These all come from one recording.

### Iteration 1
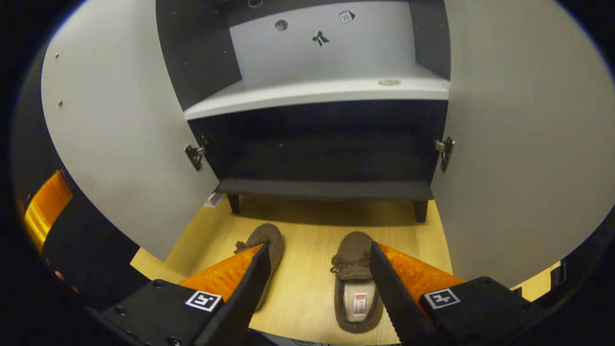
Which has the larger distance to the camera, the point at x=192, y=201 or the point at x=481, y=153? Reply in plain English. I think the point at x=192, y=201.
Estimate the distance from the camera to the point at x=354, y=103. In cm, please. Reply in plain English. I'd say 49.1 cm.
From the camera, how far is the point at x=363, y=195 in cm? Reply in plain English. Approximately 34.7 cm.

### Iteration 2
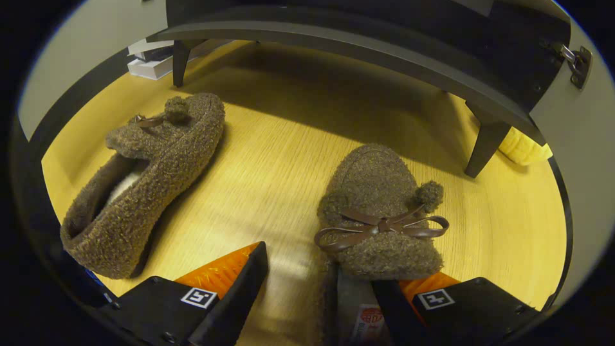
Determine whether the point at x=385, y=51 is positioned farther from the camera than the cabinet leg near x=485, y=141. no
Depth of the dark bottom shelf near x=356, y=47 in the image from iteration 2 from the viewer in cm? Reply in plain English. 12.6 cm from the camera.
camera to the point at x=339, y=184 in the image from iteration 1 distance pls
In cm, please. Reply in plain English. It's 38.2 cm away.
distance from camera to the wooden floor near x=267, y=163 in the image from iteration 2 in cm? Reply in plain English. Around 19.4 cm.
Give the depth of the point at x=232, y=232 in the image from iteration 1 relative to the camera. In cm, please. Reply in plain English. Looks like 45.8 cm.
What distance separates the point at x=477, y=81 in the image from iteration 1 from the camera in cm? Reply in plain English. Roughly 13.6 cm from the viewpoint.
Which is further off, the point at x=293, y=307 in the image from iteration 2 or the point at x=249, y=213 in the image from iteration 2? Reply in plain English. The point at x=249, y=213 in the image from iteration 2, it's more distant.
